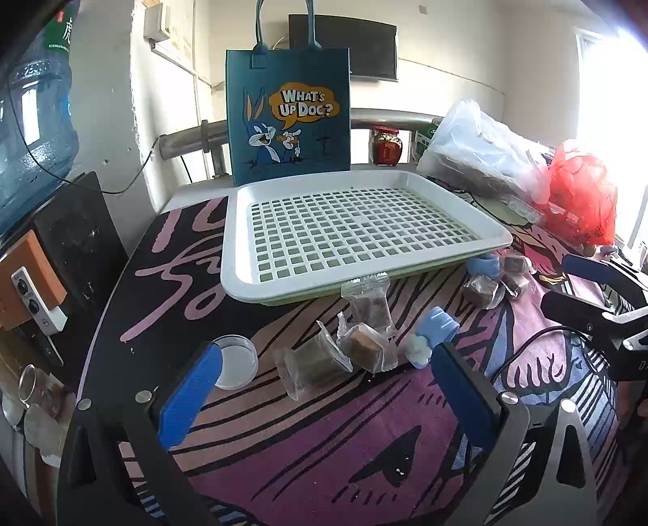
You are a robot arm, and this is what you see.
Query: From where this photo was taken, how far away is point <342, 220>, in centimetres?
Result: Approx. 30.2 centimetres
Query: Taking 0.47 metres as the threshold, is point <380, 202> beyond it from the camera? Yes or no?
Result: No
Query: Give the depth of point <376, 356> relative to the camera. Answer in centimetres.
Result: Approx. 14.1 centimetres
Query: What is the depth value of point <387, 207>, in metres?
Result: Approx. 0.336 metres
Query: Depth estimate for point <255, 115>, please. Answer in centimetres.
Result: Approx. 40.6 centimetres
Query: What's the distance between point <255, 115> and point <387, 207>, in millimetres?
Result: Approx. 321 millimetres
